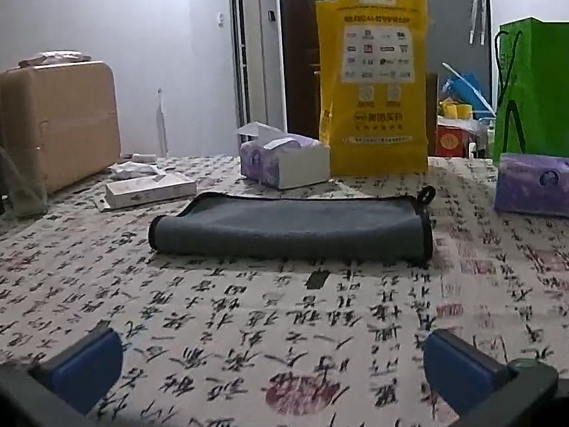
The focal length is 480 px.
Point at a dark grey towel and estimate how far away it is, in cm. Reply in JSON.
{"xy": [214, 225], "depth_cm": 49.8}
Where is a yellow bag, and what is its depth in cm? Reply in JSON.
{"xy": [371, 34], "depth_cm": 69.6}
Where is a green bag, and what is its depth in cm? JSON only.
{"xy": [535, 52], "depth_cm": 63.0}
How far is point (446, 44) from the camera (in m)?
2.995
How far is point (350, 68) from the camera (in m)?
0.725
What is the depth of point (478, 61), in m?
2.955
